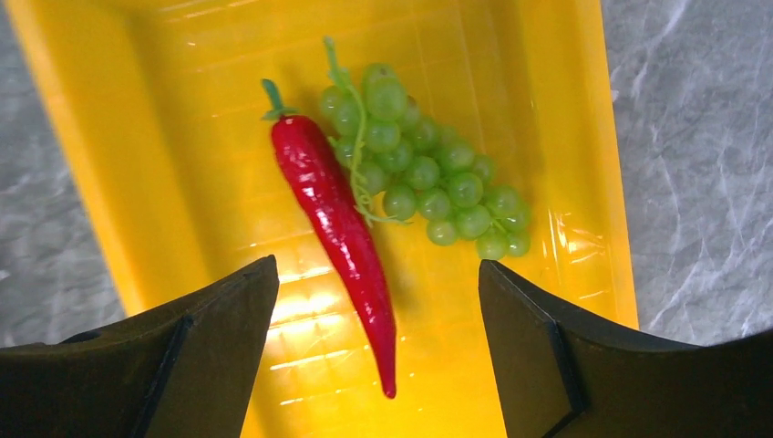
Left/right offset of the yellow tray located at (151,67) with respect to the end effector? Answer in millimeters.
left 132
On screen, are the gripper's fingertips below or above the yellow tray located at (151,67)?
below
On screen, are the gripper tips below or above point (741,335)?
above
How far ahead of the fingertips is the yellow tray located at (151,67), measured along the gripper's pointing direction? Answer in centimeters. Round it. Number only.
13
